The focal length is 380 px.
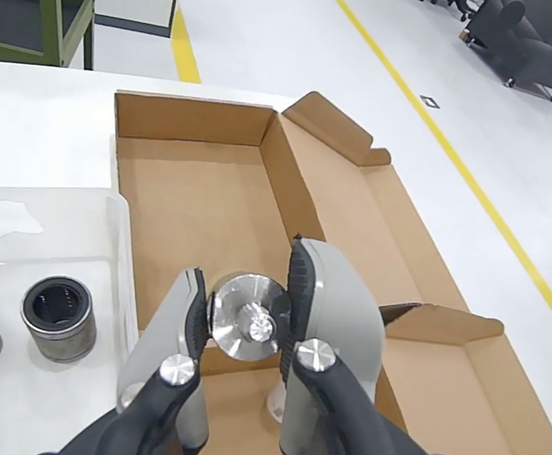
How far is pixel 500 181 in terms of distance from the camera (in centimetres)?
218.5

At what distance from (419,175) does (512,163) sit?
92.7 cm

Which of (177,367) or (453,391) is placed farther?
(453,391)

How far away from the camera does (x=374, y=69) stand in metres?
2.48

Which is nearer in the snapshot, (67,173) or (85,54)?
(67,173)

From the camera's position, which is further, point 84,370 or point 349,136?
point 349,136

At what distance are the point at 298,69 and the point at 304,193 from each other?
1.84 m

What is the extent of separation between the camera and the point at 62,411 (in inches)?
11.72

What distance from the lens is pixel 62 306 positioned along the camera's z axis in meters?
0.31

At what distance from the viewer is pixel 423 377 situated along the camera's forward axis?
37.9cm

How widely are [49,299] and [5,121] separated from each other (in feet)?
0.99

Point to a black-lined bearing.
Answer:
(58, 321)

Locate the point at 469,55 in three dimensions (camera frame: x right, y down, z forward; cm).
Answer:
(168.7, -150.9, 348.4)

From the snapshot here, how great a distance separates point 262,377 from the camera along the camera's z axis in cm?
36.9

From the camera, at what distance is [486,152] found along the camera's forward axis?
7.712 ft

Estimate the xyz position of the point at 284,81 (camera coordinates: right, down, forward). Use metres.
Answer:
(0.028, -0.732, 1.999)

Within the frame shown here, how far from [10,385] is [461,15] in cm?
519.2

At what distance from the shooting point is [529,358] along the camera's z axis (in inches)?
54.49
